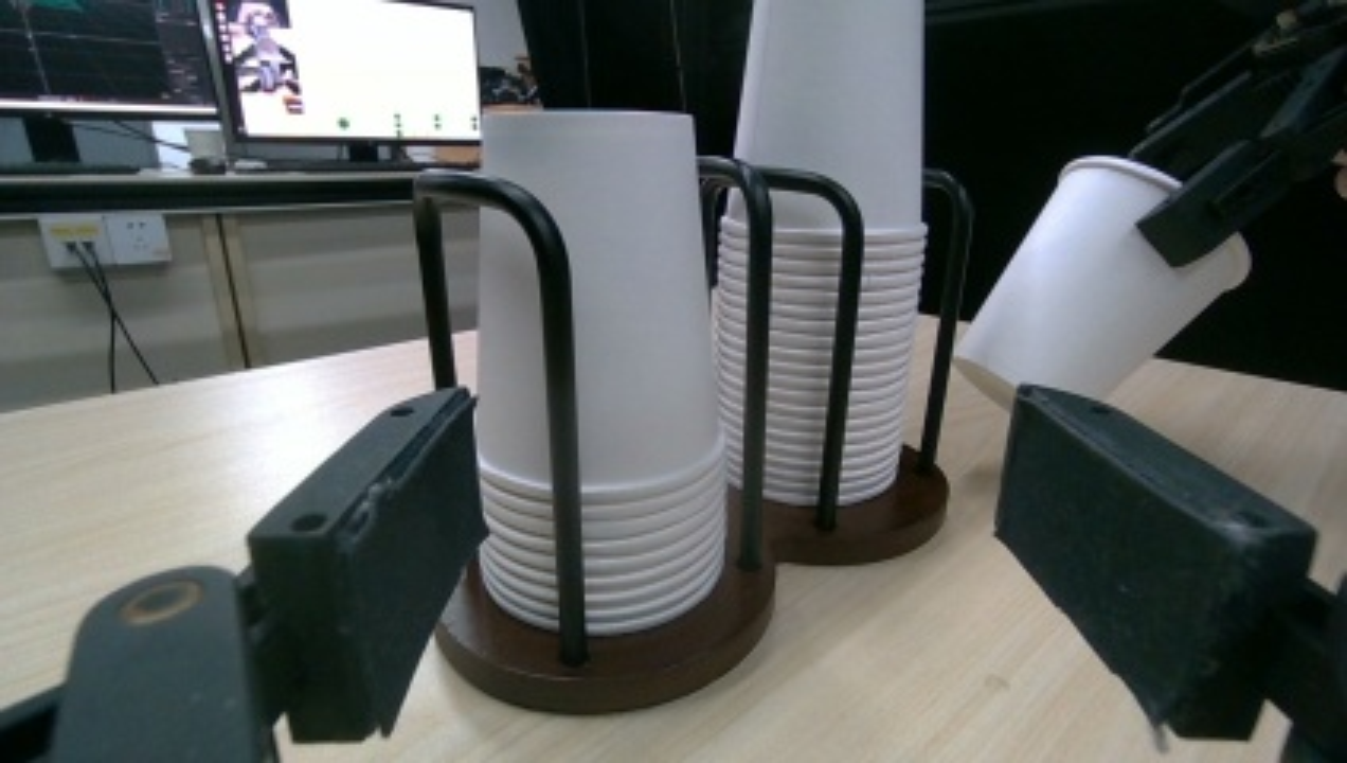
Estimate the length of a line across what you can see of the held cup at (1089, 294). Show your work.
True size ≈ 6.3 cm
Edges: (1026, 238), (1154, 353)
Size in the image = √((1154 - 1026)² + (353 - 238)²) = 172 px
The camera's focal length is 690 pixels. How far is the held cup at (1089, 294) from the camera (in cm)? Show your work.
Distance from the camera = focal length × true size / size in the image = 690 × 6.3 / 172 = 25.3 cm
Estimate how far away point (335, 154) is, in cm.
187.0
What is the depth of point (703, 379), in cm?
18.5
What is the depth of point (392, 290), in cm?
166.0
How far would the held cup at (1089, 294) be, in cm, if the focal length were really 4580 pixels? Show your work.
Distance from the camera = focal length × true size / size in the image = 4580 × 6.3 / 172 = 167.8 cm
